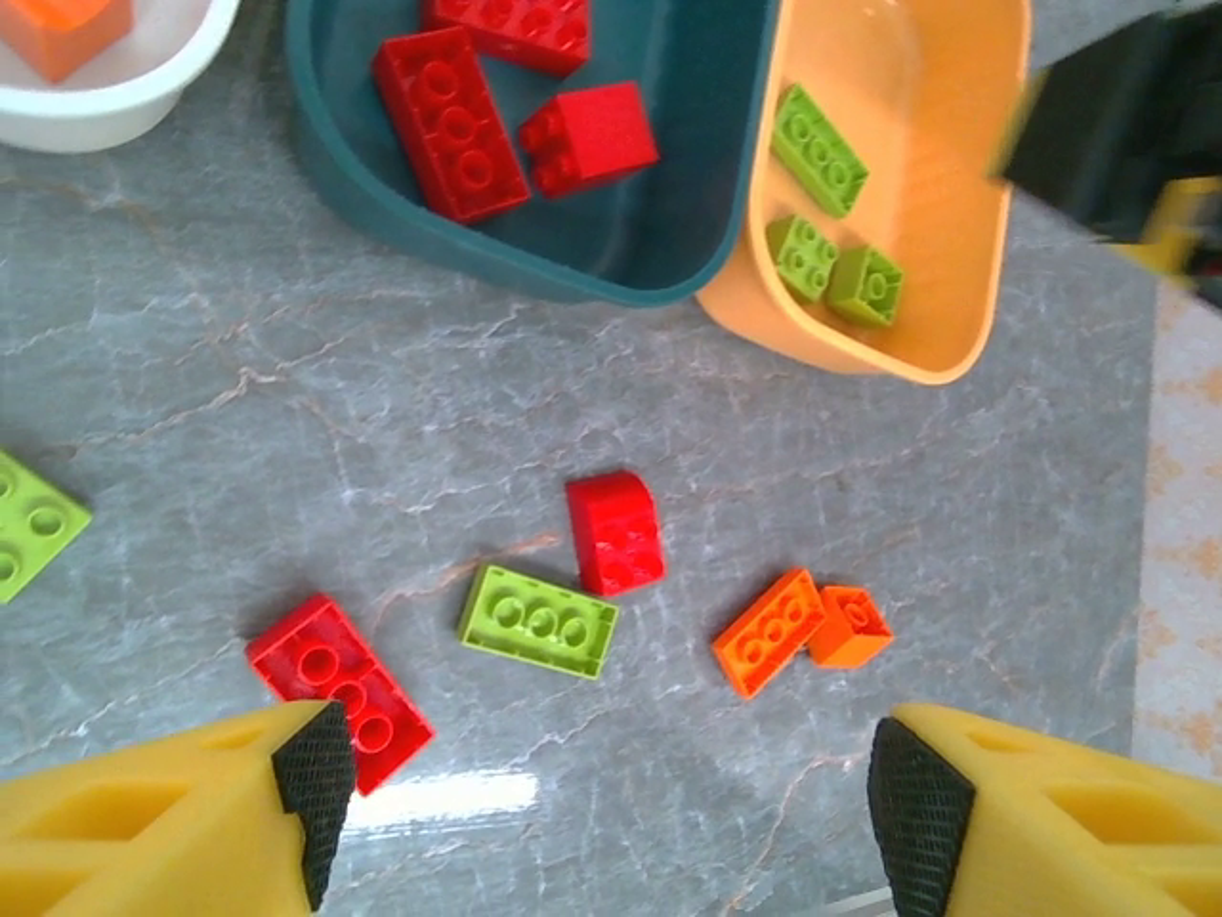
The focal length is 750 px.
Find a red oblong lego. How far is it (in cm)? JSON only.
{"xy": [312, 658], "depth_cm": 24.9}
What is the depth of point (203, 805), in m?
0.07
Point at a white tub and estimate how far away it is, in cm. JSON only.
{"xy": [128, 86], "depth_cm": 18.2}
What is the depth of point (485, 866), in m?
0.30
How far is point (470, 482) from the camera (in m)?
0.30
